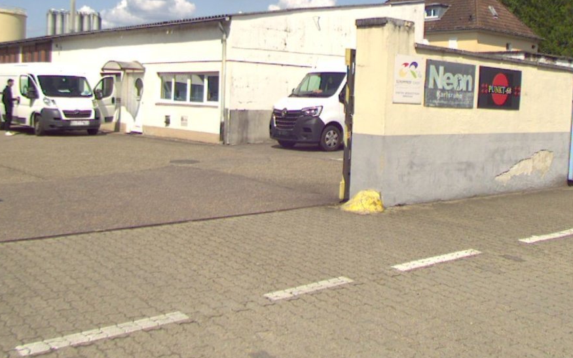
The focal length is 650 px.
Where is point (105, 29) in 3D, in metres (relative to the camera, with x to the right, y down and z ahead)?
(-6.79, -5.38, 23.83)

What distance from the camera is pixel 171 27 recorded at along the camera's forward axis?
68.0 ft

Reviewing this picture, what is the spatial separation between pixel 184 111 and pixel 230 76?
268 centimetres

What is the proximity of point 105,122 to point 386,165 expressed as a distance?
16750mm

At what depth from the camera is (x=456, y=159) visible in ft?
30.3

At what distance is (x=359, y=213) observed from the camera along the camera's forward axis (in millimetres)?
7832

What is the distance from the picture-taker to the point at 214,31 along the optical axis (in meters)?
18.9

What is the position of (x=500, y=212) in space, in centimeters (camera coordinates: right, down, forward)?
(271, 40, 835)

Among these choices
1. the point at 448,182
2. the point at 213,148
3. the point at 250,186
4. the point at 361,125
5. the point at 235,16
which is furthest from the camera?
the point at 235,16

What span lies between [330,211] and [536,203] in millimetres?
3269

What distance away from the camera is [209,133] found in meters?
19.4

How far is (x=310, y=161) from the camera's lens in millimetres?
14112

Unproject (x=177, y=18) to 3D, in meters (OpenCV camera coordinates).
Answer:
(-3.44, -4.84, 20.02)

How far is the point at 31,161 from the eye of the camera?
13228 mm

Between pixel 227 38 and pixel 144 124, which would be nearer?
pixel 227 38

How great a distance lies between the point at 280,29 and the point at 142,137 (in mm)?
5617

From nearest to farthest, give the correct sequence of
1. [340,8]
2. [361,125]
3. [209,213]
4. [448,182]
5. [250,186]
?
[209,213]
[361,125]
[448,182]
[250,186]
[340,8]

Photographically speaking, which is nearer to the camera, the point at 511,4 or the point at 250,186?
the point at 250,186

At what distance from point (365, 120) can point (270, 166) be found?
484cm

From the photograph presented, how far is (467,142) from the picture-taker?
9363mm

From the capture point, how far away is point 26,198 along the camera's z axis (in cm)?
829

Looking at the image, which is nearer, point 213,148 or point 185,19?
point 213,148

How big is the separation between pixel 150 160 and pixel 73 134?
921 cm
